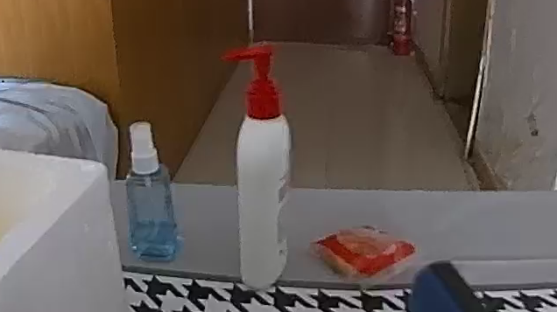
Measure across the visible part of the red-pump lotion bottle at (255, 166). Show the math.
True span ≈ 4.1 cm
Edge pixels: (235, 168), (289, 165)
Span in pixels = sqrt((289 - 235)^2 + (168 - 165)^2) = 54 px
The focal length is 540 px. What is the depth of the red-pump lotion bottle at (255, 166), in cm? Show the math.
Depth = focal length * true span / span in pixels = 540 * 4.1 / 54 = 41.0 cm
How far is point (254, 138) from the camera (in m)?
0.395
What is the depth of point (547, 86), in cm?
131.7
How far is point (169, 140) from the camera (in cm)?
207.9
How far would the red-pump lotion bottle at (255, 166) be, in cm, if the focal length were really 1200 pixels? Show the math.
Depth = focal length * true span / span in pixels = 1200 * 4.1 / 54 = 91.1 cm
